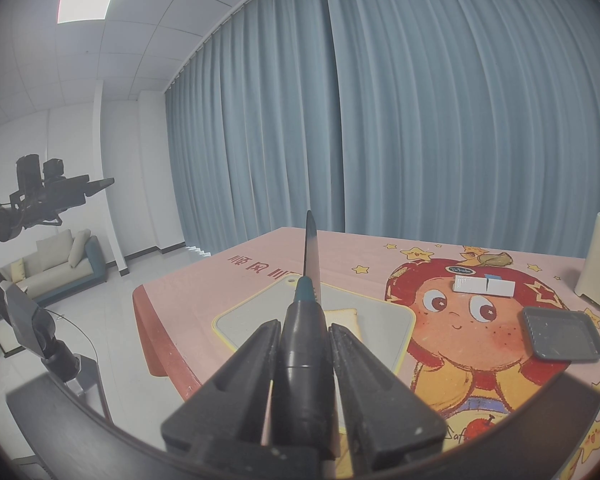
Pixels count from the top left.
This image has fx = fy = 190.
Distance from the spot at x=241, y=173 to the spot at x=234, y=237 in centimeters?
71.9
Looking at this photo, is the spot at x=253, y=280 or the spot at x=445, y=325 farther from where the picture was taken?
spot at x=253, y=280
From this vantage point, how far off is the spot at x=277, y=262 in centimeters?
46.7
I want to know how far the spot at x=466, y=192 is from the camera. Use centimeters.
69.8
Which object lies further away from the lens, the spot at x=241, y=173 or the spot at x=166, y=128?
spot at x=166, y=128
How far into the scene is the spot at x=234, y=237, counting from the camera in centimeters?
200.4
Distance from the spot at x=445, y=325 to the spot at x=166, y=128 in centimeters?
388.2
